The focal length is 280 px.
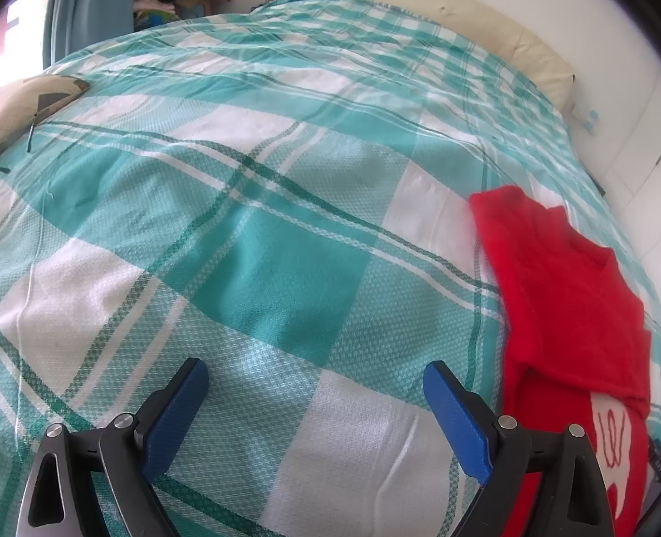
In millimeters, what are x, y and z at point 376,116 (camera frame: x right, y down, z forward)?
(48, -154, 252)

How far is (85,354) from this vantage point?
78 millimetres

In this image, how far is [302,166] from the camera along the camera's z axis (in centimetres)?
17.3

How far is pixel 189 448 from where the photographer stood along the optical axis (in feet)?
0.26

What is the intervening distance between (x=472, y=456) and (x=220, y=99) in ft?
1.01

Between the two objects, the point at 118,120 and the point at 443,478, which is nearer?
the point at 443,478

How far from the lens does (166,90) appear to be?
225 millimetres

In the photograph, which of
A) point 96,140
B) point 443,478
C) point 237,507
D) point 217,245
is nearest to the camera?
point 237,507

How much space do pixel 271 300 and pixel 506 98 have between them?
127.3 cm

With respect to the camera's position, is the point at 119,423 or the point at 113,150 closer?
the point at 119,423

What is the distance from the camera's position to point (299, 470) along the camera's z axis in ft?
0.28

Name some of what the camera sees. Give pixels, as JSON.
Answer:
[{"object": "red knitted sweater", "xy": [563, 296]}, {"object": "patterned pillow", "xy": [9, 105]}]

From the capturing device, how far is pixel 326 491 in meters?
0.08

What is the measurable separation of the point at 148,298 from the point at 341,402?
93mm

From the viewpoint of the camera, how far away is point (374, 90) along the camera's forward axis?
0.999ft

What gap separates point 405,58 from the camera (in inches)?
26.19

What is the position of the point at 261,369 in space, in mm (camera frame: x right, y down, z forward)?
(-26, 39, 102)

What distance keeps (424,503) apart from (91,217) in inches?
8.97
